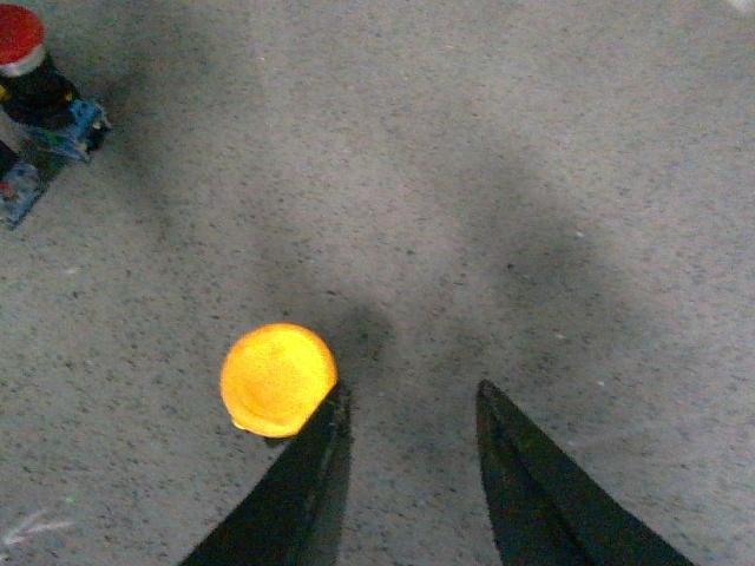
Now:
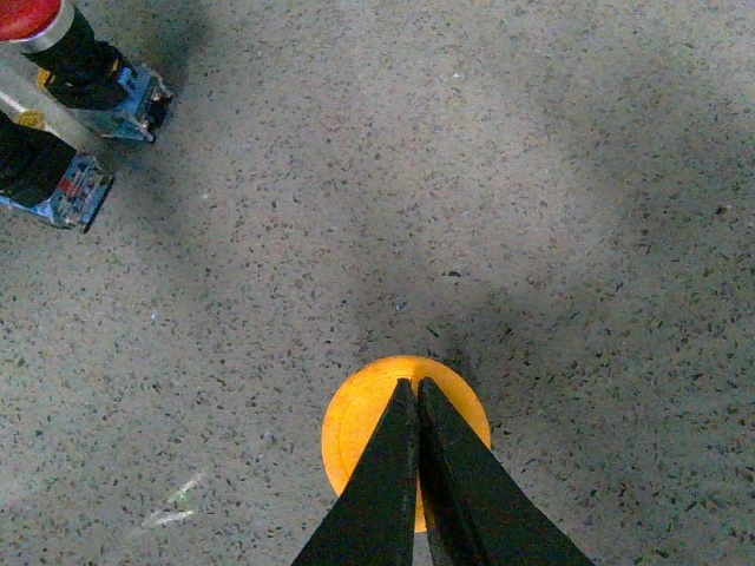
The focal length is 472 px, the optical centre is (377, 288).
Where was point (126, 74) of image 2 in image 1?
[78, 105]
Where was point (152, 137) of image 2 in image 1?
[88, 157]
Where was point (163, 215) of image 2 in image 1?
[92, 223]
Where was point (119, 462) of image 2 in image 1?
[24, 429]
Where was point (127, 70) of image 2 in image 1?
[79, 101]
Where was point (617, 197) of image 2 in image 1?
[447, 250]
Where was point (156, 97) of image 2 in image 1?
[97, 126]
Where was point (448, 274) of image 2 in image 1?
[325, 292]
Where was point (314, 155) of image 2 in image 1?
[230, 192]
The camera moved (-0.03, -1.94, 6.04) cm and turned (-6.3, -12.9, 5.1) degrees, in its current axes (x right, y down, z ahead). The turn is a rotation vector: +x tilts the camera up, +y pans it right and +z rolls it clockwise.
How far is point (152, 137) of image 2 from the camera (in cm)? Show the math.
Same point in image 1: (88, 157)
Lens distortion: small
Corrected for the turn = (88, 157) rotated by (6.3, 12.9, -5.1) degrees = (200, 136)
Parallax in x = 200 - 152 = 48 px
Pixels from centre = 200 - 377 = -177 px
Depth = (focal length * move right - pixels from centre * move ahead) / parallax = (472 * (-0.03) - (-177) * 6.04) / 48 = (-14.16 - (-1069.08)) / 48 = 1054.92 / 48 = 22.0 cm
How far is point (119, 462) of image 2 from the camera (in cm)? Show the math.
Same point in image 1: (24, 429)
Lens distortion: small
Corrected for the turn = (24, 429) rotated by (6.3, 12.9, -5.1) degrees = (184, 382)
Parallax in y = 382 - 462 = -80 px
Pixels from centre = 382 - 288 = 94 px
Depth = (focal length * move down - pixels from centre * move ahead) / parallax = (472 * (-1.94) - 94 * 6.04) / (-80) = (-915.68 - 567.76) / (-80) = -1483.44 / (-80) = 18.5 cm
